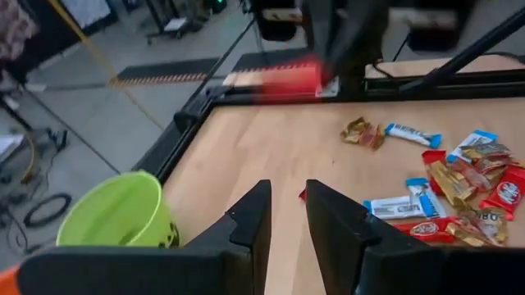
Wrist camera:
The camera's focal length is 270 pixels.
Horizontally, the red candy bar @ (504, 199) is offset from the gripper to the right.
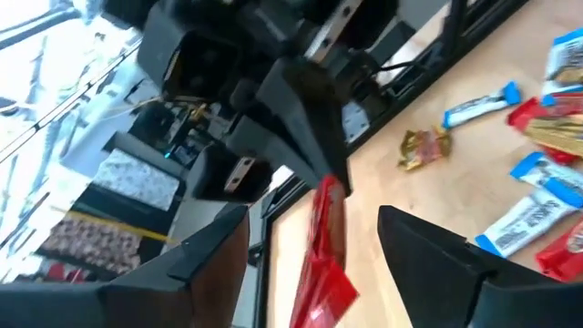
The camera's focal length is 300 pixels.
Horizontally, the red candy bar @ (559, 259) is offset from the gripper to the right.
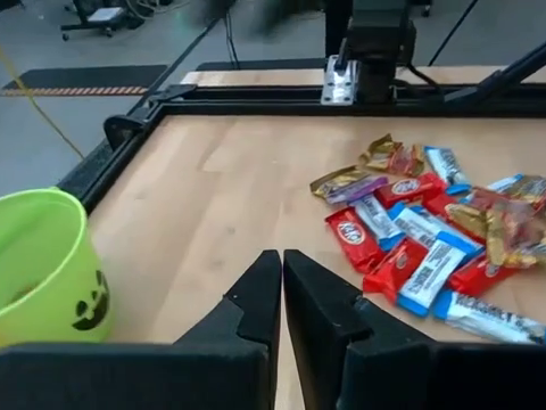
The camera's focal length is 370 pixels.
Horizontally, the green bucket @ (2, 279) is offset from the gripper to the left.
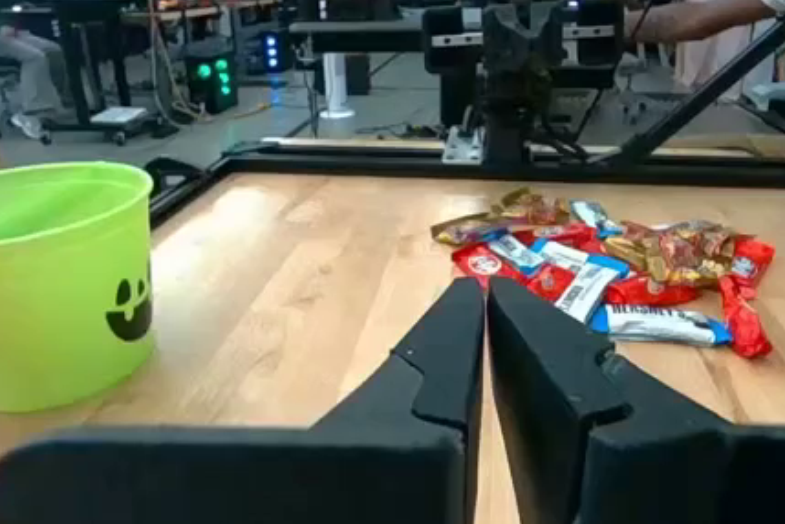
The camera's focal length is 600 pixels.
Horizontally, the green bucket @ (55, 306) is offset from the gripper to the left.
